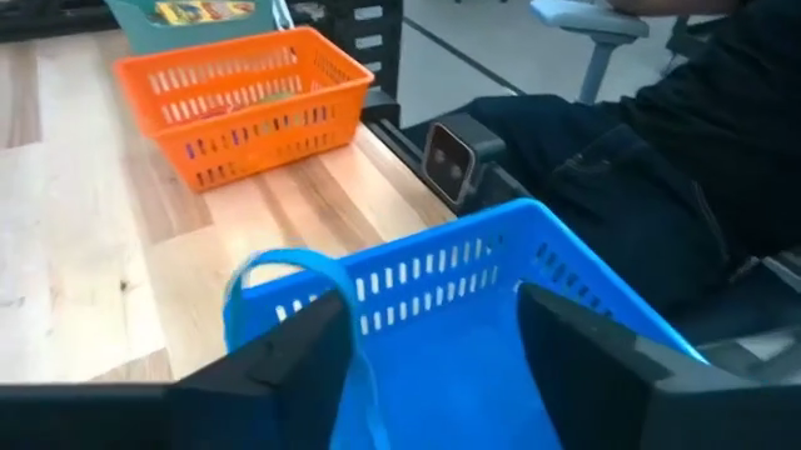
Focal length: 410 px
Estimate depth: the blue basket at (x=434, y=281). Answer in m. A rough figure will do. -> 0.20
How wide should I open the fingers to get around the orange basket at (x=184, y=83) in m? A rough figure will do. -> 0.14
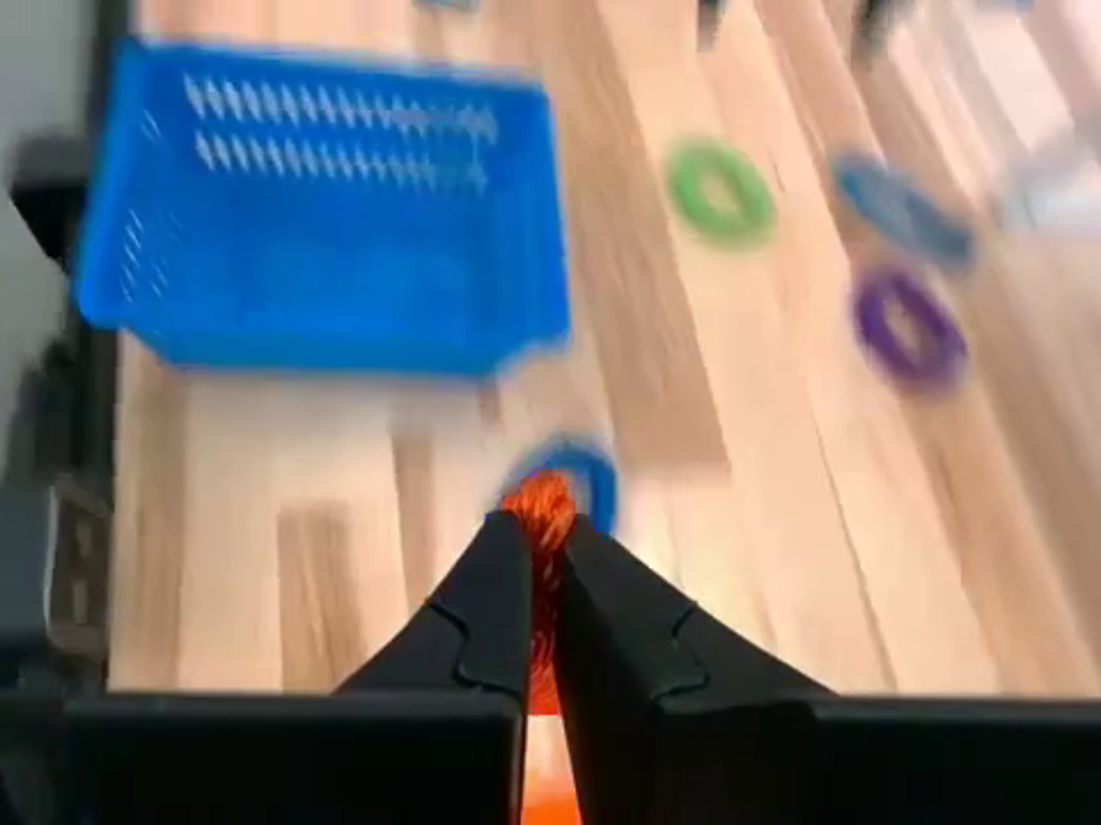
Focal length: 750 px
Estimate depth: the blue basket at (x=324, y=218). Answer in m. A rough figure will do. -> 0.31
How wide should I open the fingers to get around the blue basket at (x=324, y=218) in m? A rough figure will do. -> 0.15
